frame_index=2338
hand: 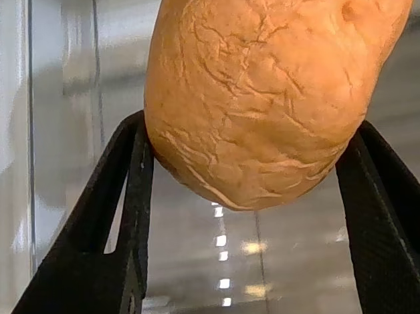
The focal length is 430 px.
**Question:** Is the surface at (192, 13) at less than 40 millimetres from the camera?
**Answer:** no

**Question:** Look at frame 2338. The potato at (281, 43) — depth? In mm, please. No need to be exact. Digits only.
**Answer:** 78

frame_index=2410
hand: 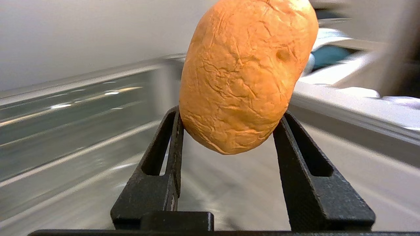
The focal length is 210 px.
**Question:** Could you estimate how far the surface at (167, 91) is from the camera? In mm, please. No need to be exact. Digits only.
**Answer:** 493

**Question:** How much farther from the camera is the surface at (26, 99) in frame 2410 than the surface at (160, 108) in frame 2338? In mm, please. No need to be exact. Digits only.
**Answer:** 211

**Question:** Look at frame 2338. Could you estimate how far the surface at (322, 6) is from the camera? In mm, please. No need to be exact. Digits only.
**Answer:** 77

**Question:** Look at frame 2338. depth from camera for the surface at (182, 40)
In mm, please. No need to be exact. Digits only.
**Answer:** 89

